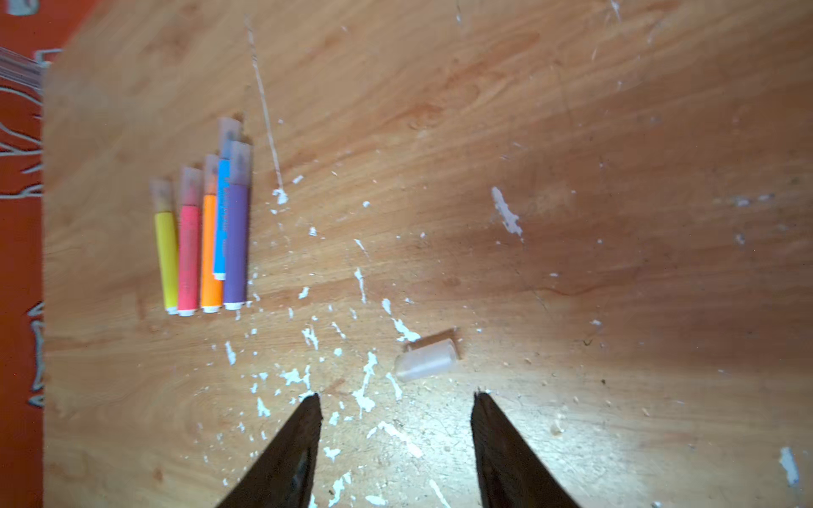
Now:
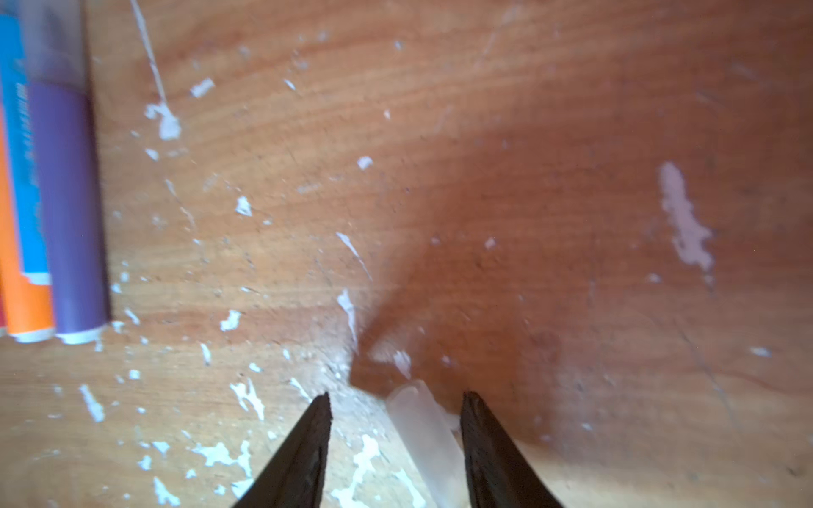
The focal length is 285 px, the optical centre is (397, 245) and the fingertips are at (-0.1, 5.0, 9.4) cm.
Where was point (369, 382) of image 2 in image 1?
[370, 318]
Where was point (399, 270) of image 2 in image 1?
[382, 254]
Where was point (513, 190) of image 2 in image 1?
[430, 208]
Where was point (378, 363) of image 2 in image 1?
[375, 307]
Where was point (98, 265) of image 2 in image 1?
[244, 269]
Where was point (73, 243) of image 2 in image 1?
[235, 257]
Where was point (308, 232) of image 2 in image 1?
[341, 240]
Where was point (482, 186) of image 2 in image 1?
[417, 208]
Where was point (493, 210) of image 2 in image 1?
[422, 218]
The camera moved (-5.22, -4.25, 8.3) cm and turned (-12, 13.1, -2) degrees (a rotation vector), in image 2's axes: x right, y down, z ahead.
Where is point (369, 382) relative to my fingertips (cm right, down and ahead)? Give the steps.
Match in image 1: (370, 318)
Lens distortion: small
With the camera's turn undone = (370, 318) rotated by (12, -13.1, 2) degrees = (302, 256)
Parallax in y = 256 − 382 = -126 px
Pixels from centre = 256 − 245 = 11 px
Depth = (focal length × move down − pixels from centre × move ahead) / parallax = (285 × (-4.25) − 11 × 8.3) / (-126) = (-1211.25 − 91.3) / (-126) = -1302.55 / (-126) = 10.3 cm
Right of the camera ≈ -1.0 cm
Down from the camera ≈ 4.6 cm
From the fingertips = (right, down, depth) − fingertips = (-1.0, 4.6, 10.3) − (-0.1, 5.0, 9.4) = (-0.9, -0.4, 0.9) cm
Between the fingers? maybe
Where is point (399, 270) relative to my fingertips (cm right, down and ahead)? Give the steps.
Match in image 1: (382, 254)
Lens distortion: small
With the camera's turn undone = (382, 254) rotated by (12, -13.1, 2) degrees = (314, 191)
Parallax in x = 314 − 399 = -85 px
Pixels from centre = 314 − 397 = -83 px
Depth = (focal length × move right − pixels from centre × move ahead) / parallax = (285 × (-5.22) − (-83) × 8.3) / (-85) = (-1487.7 − (-688.9)) / (-85) = -798.8 / (-85) = 9.4 cm
Right of the camera = (x − centre x) × depth / focal length = (399 − 397) × 9.4 / 285 = 0.1 cm
Down from the camera = (y − centre y) × depth / focal length = (270 − 245) × 9.4 / 285 = 0.8 cm
From the fingertips = (right, down, depth) − fingertips = (0.1, 0.8, 9.4) − (-0.1, 5.0, 9.4) = (0.2, -4.2, 0.0) cm
Between the fingers? no
